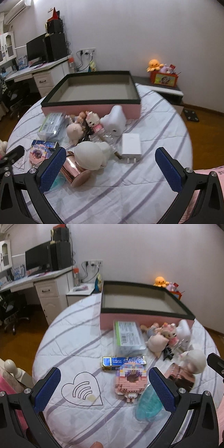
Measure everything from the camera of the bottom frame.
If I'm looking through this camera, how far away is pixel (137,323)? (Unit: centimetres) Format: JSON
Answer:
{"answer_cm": 23.6}
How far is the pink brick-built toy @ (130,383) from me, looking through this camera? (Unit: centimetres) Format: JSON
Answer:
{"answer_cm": 14.7}
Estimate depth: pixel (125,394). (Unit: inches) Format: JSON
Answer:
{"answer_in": 5.6}
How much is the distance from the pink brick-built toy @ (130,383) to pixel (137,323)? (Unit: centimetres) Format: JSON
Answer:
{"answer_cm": 13.8}
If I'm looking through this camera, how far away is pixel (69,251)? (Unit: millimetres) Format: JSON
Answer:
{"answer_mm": 923}
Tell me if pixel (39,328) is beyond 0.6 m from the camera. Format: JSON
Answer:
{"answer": true}
